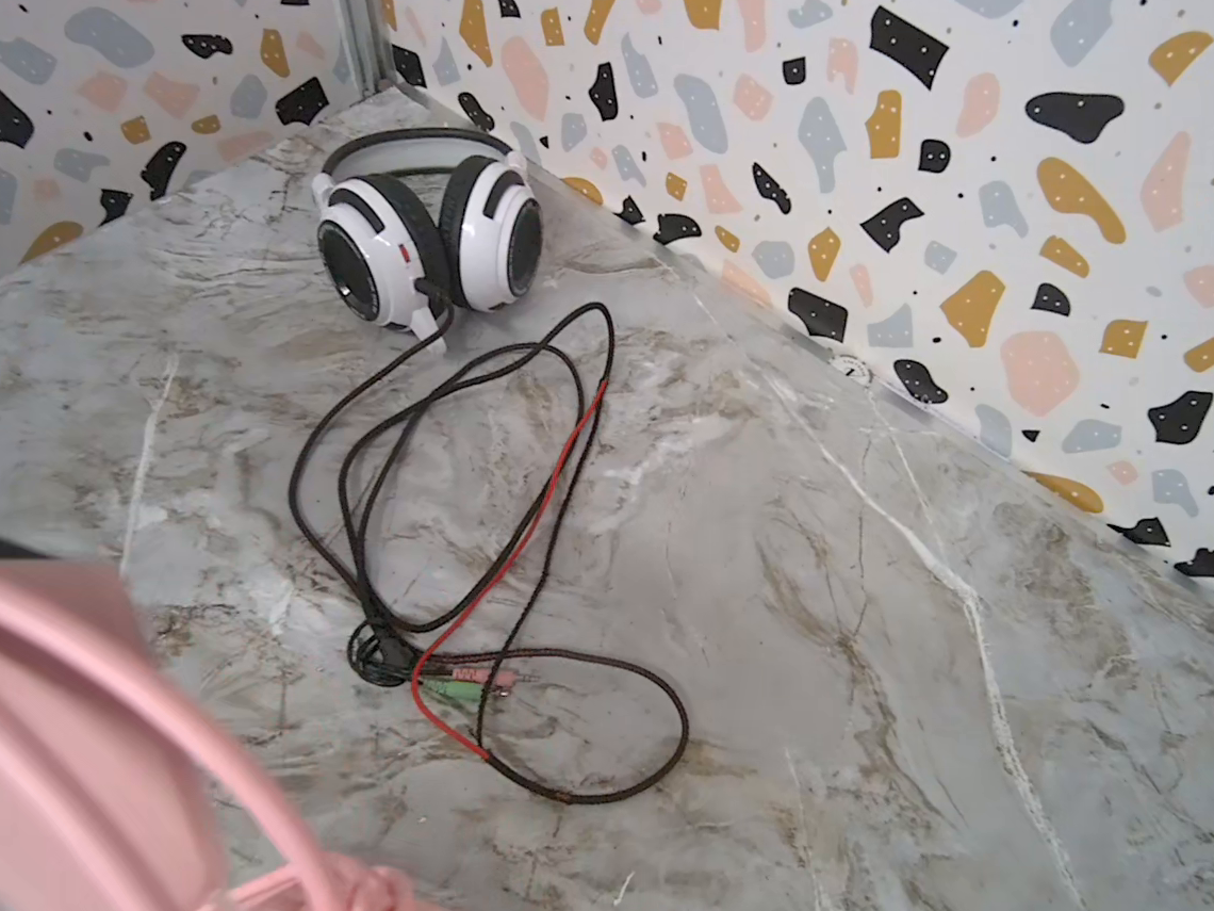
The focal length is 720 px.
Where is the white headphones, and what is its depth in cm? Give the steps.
Pixel: (407, 264)
Edge pixels: (326, 264), (525, 182)
Size in pixels = √((525 − 326)² + (264 − 182)²) = 215 px
Physical size ≈ 14.9 cm
Depth = focal length × physical size ÷ size in pixels = 720 × 14.9 ÷ 215 = 49.9 cm
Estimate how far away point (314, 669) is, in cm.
41.1
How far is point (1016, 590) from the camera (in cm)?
49.1
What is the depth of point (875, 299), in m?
0.57
